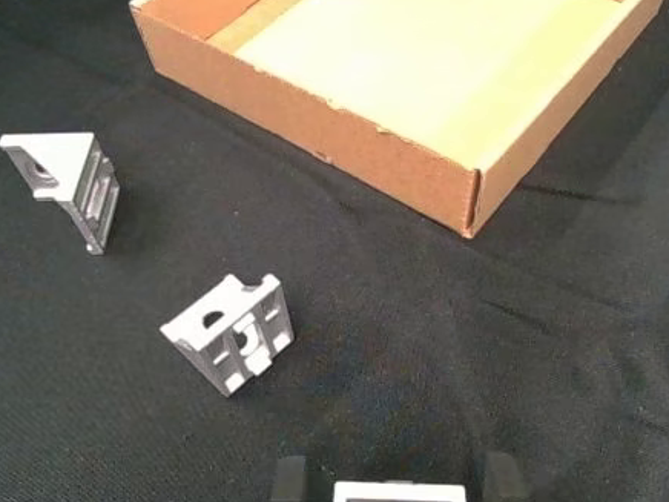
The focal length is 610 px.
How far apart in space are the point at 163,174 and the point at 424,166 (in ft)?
0.41

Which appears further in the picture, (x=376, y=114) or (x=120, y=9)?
(x=120, y=9)

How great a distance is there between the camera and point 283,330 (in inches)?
8.51

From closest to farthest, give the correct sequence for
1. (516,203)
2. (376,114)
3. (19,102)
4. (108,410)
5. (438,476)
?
(438,476) < (108,410) < (516,203) < (376,114) < (19,102)

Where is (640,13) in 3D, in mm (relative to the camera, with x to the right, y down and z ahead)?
(152, -118, 299)

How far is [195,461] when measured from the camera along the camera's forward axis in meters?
0.21

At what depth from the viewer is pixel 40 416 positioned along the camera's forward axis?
8.65 inches

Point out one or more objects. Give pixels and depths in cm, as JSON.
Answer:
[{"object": "box", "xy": [321, 137], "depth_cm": 27.6}]

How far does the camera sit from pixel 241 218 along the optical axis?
27.0 cm

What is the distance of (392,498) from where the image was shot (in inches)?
5.79

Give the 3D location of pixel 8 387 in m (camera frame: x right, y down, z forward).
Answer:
(-0.123, 0.052, 0.227)

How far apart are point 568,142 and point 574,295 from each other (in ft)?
0.28

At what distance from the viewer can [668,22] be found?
0.34 metres

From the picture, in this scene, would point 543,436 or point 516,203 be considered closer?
point 543,436

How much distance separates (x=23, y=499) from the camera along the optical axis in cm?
20.2

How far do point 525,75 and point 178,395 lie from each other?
9.11 inches

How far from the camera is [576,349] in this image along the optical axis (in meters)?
0.22

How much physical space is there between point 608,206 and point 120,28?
286 mm
